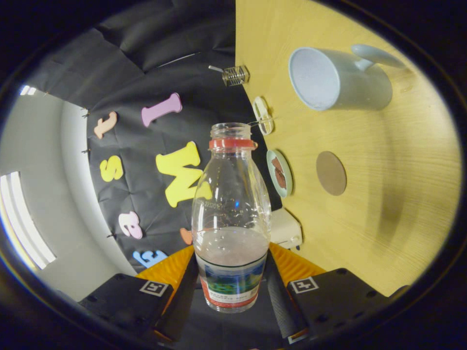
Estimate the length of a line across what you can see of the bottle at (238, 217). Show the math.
Physical size ≈ 5.2 cm
Edge pixels: (192, 216), (269, 219)
Size in the image = √((269 - 192)² + (219 - 216)²) = 77 px
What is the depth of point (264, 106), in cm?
52.8
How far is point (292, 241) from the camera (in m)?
0.526
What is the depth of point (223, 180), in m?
0.097
